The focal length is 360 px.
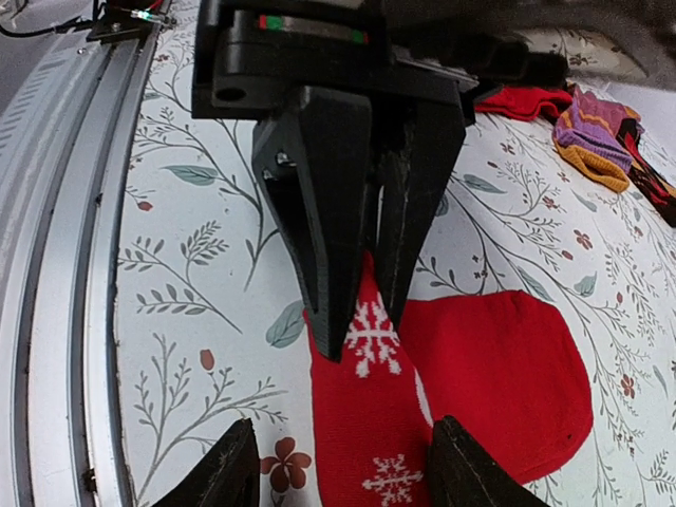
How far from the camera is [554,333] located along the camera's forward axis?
15.3cm

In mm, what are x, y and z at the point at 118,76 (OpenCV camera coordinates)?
(-180, -142, 232)

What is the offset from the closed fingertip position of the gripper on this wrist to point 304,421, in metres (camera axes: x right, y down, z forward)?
(-0.014, 0.009, 0.026)

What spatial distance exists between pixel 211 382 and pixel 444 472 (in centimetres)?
8.6

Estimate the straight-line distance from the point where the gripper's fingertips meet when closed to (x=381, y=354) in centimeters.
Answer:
2.6

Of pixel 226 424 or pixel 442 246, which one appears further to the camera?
pixel 442 246

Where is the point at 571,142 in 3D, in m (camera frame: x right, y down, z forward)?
(0.202, -0.095, 0.258)

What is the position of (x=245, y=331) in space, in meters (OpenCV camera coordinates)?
(-0.037, 0.031, 0.136)

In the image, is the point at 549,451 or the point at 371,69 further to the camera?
the point at 549,451

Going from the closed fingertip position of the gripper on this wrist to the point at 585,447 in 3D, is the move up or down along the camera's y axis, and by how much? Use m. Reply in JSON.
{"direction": "down", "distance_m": 0.040}

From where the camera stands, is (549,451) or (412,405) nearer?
(412,405)

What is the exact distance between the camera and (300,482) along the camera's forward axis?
0.347 ft

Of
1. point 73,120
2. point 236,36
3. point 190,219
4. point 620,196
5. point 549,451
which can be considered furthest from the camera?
point 620,196

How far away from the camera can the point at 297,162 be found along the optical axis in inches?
3.54

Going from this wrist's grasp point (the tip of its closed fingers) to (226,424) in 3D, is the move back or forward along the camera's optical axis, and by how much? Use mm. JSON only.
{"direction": "forward", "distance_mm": 20}

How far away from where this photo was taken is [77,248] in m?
0.141

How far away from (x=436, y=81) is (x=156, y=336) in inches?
5.25

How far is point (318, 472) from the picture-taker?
97 mm

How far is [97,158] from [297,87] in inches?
6.49

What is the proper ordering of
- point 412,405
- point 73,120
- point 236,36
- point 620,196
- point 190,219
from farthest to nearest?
1. point 620,196
2. point 73,120
3. point 190,219
4. point 412,405
5. point 236,36

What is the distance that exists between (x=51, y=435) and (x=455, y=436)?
0.140m

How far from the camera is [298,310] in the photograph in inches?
5.74

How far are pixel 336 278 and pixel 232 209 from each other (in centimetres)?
9.4

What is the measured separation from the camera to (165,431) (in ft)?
0.350

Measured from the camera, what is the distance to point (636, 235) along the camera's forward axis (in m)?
0.230

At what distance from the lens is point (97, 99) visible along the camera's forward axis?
0.210 m

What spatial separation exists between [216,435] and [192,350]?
0.112ft
